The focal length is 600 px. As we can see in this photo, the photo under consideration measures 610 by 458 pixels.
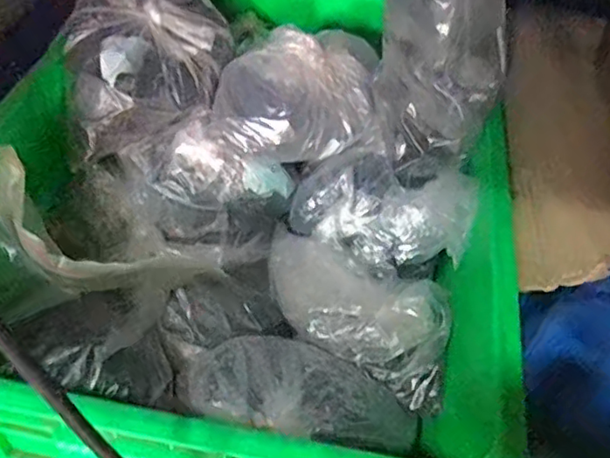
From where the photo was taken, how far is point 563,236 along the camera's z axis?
47.9 centimetres

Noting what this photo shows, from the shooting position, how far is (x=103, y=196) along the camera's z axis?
22.29 inches

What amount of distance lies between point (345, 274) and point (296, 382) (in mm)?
140

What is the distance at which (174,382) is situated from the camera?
46.7 centimetres

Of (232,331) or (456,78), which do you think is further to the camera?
(232,331)

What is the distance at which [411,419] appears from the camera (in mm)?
486

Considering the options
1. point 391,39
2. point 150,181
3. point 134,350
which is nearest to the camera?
point 134,350

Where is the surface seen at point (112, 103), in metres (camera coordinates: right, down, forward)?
(-0.173, -0.113, 0.538)

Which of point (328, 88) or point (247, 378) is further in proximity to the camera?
point (328, 88)

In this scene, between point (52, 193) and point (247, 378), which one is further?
point (52, 193)

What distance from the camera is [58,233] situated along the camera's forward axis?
54.2cm

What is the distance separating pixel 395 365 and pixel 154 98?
1.059 ft

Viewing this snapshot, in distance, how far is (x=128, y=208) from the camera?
1.844 feet

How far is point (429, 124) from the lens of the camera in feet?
1.733

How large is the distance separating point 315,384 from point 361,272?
5.71 inches

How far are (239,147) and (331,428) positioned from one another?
272 mm

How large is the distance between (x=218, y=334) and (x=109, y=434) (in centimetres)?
21.3

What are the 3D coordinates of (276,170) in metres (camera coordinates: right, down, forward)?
(-0.028, -0.059, 0.597)

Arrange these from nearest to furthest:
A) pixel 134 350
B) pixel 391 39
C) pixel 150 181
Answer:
pixel 134 350 < pixel 391 39 < pixel 150 181

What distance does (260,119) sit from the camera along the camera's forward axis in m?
0.556

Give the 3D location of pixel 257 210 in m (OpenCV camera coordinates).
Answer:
(-0.047, -0.019, 0.592)

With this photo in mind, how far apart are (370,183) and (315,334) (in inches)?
6.18

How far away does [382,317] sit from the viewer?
1.640 ft
